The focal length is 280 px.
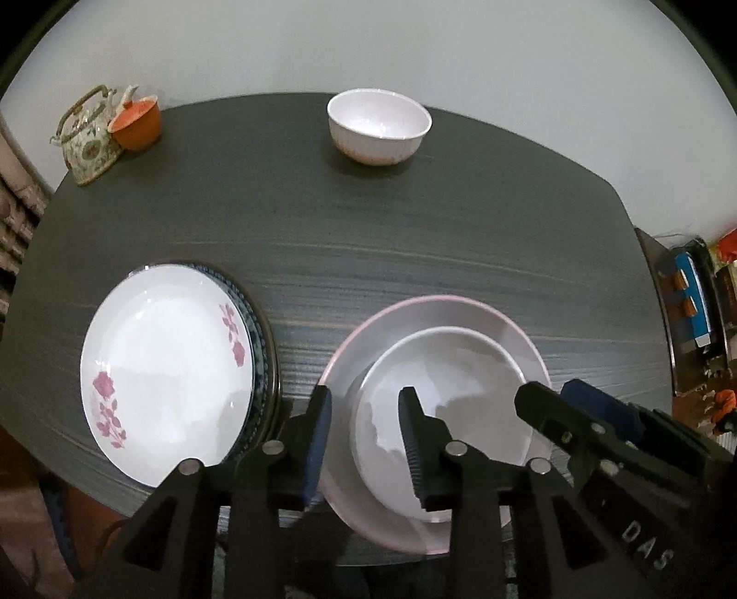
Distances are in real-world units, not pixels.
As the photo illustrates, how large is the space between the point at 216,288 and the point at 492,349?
0.579ft

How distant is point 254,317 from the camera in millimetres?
170

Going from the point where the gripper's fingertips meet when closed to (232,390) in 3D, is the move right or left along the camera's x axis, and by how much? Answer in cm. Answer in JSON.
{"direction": "left", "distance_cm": 9.1}

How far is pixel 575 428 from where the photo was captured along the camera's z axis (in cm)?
9.6

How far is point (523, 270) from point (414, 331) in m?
0.189

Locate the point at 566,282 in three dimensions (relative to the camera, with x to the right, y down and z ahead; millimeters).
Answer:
(228, -38, 268)

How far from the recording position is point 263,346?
0.552ft

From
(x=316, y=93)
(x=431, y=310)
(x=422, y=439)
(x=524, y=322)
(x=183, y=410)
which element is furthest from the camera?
(x=316, y=93)

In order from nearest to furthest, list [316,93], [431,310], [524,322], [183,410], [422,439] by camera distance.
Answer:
[422,439], [431,310], [183,410], [524,322], [316,93]

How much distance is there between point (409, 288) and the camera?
0.237 meters

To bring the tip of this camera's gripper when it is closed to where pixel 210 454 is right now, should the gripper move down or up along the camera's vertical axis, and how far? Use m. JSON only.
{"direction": "down", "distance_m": 0.059}

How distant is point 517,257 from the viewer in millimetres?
266

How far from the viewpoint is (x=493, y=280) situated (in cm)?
25.2

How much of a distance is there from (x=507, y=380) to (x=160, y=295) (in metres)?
0.249

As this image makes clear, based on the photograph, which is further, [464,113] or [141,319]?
[464,113]

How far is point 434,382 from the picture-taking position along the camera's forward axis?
0.155m

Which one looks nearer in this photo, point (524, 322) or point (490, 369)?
point (490, 369)

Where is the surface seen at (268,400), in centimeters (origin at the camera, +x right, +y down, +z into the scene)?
(-6.3, 5.3, 16.2)

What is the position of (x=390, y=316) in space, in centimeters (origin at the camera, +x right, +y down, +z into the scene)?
(1.0, 0.0, 13.6)

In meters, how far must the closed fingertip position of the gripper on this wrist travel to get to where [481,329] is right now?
0.069

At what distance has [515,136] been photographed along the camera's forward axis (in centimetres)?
36.1

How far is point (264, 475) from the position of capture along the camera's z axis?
0.064 metres

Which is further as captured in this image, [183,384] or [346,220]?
[346,220]

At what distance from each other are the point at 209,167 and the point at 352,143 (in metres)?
0.175

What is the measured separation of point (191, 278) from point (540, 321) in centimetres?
30.8

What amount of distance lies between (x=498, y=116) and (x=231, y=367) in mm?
498

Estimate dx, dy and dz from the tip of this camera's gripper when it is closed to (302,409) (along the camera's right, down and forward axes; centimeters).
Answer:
(-4.9, 3.5, 6.6)
